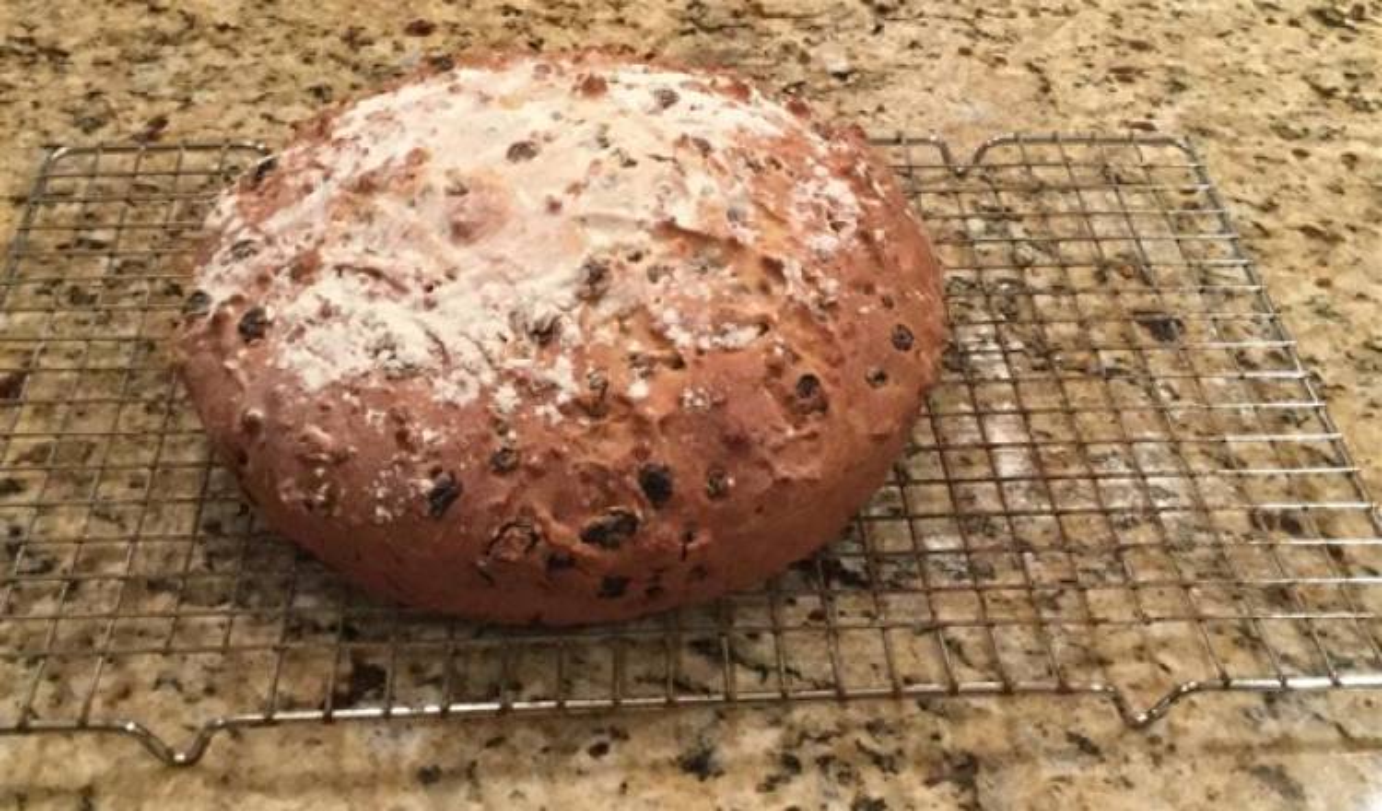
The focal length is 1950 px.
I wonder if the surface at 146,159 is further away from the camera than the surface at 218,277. Yes.
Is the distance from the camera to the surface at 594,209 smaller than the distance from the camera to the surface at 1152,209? Yes.
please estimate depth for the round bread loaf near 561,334 About 570 millimeters.
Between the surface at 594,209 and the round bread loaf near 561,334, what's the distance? About 47 millimeters.
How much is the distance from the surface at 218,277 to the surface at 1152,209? About 365 millimeters.
